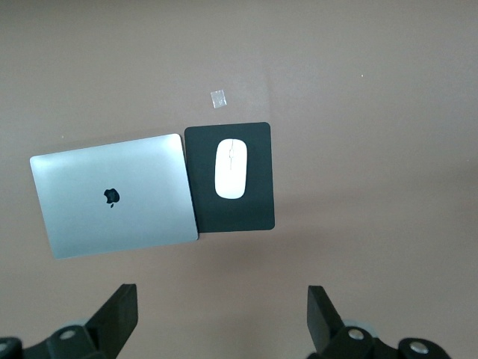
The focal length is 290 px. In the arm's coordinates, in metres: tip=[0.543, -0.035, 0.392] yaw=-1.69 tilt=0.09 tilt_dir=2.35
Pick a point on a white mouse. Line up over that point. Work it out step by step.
White mouse: pixel (231, 155)
Where the gripper would land: (248, 182)
Gap right in the picture ≈ -0.029 m
Gap up in the picture ≈ 0.053 m
Picture right, in the arm's axes = (cos(yaw), sin(yaw)) = (cos(-1.69), sin(-1.69)) = (-0.119, -0.993)
Picture up, in the arm's axes = (-sin(yaw), cos(yaw)) = (0.993, -0.119)
Move = gap right × picture right + gap up × picture up = -0.029 × (-0.119, -0.993) + 0.053 × (0.993, -0.119) = (0.056, 0.022) m
New position = tip + move = (0.543, -0.035) + (0.056, 0.022) = (0.599, -0.013) m
Distance to move = √(0.056² + 0.022²) = 0.060 m
Already lined up (within 0.02 m)? 0.060 ≥ 0.02, so no
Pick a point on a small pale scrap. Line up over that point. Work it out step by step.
Small pale scrap: pixel (218, 96)
Where the gripper would land: (248, 182)
Gap right in the picture ≈ -0.053 m
Gap up in the picture ≈ 0.161 m
Picture right, in the arm's axes = (cos(yaw), sin(yaw)) = (cos(-1.69), sin(-1.69)) = (-0.119, -0.993)
Picture up, in the arm's axes = (-sin(yaw), cos(yaw)) = (0.993, -0.119)
Move = gap right × picture right + gap up × picture up = -0.053 × (-0.119, -0.993) + 0.161 × (0.993, -0.119) = (0.166, 0.033) m
New position = tip + move = (0.543, -0.035) + (0.166, 0.033) = (0.709, -0.002) m
Distance to move = √(0.166² + 0.033²) = 0.169 m
Already lined up (within 0.02 m)? 0.169 ≥ 0.02, so no
